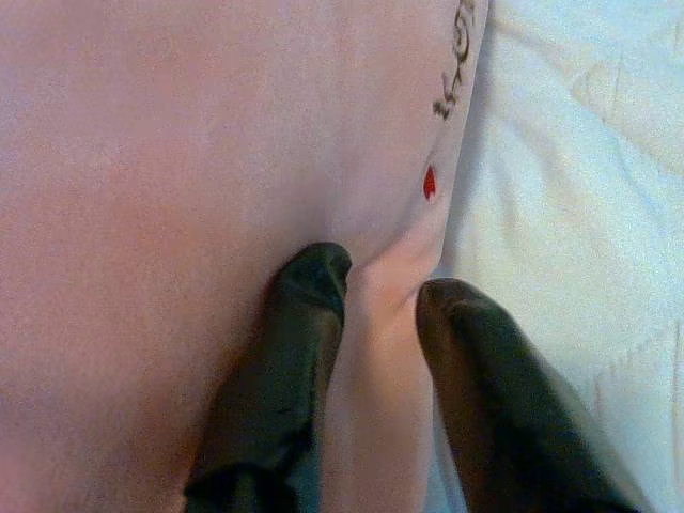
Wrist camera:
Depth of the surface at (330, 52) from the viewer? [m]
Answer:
0.091 meters
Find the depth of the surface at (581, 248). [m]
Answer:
0.149 meters
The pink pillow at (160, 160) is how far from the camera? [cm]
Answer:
6.9 centimeters
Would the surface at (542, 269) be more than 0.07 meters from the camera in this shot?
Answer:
yes
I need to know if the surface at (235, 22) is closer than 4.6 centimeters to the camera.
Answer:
no
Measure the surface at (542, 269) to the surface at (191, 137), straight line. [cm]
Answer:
12.4 centimeters
